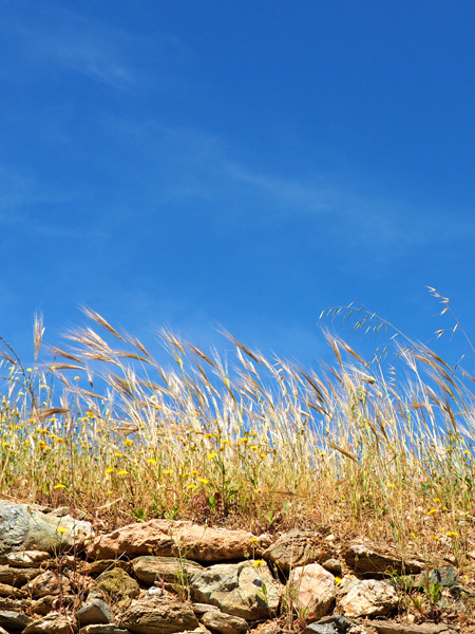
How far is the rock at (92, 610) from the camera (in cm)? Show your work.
Endpoints: (75, 615), (114, 615)
Physical span: about 21.1 cm
Span in the image = 114 - 75 = 39 px
Focal length: about 660 px
Depth = focal length * physical span / span in the image = 660 * 21.1 / 39 = 357.1 cm
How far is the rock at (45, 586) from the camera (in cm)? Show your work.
Endpoints: (20, 588), (69, 580)
Physical span: about 28.7 cm
Span in the image = sqrt((69 - 20)^2 + (588 - 580)^2) = 50 px
Depth = focal length * physical span / span in the image = 660 * 28.7 / 50 = 378.8 cm
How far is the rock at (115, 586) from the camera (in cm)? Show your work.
Endpoints: (99, 575), (128, 603)
Physical span: about 23.5 cm
Span in the image = sqrt((128 - 99)^2 + (603 - 575)^2) = 40 px
Depth = focal length * physical span / span in the image = 660 * 23.5 / 40 = 387.8 cm
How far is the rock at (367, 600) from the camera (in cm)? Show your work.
Endpoints: (337, 601), (399, 600)
Physical span: about 35.0 cm
Span in the image = sqrt((399 - 337)^2 + (601 - 600)^2) = 62 px
Depth = focal length * physical span / span in the image = 660 * 35.0 / 62 = 372.6 cm
